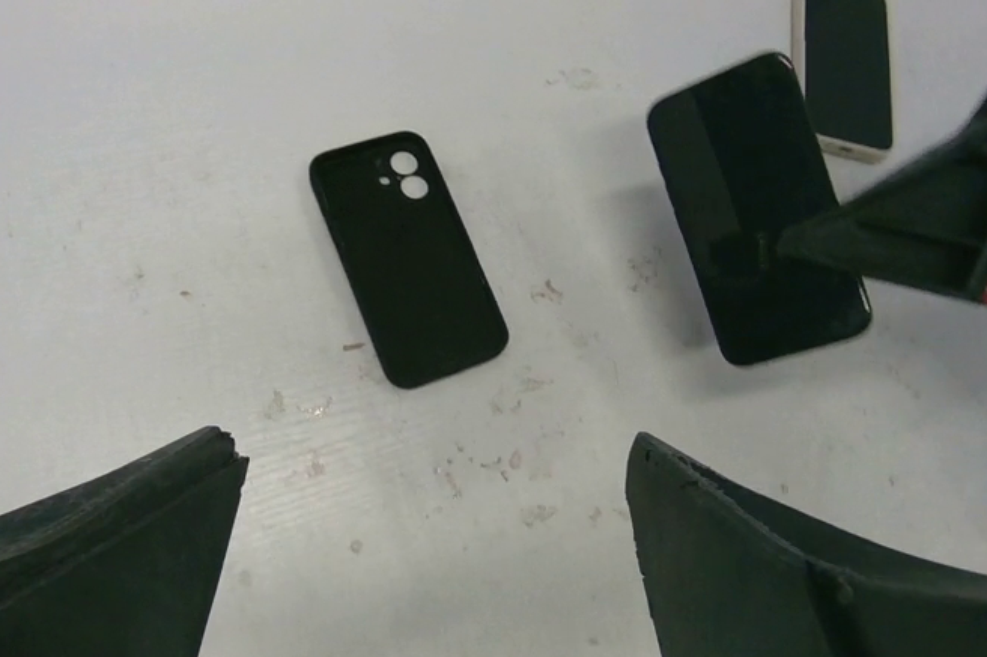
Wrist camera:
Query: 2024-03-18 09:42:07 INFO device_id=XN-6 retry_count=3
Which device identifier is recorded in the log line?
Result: The recorded device identifier is XN-6.
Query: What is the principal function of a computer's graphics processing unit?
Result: Its principal function is to perform the calculations required to render images and video.
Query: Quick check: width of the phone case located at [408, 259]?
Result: 3.1 inches.
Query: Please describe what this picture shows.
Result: The picture shows a black phone case lying on a marked white surface, with a dark gripper holding a black phone at the right, another phone-like device behind it, and two dark gripper fingers in the foreground.
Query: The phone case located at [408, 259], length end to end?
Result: 6.1 inches.
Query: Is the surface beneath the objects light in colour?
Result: Yes, the surface is light in colour.
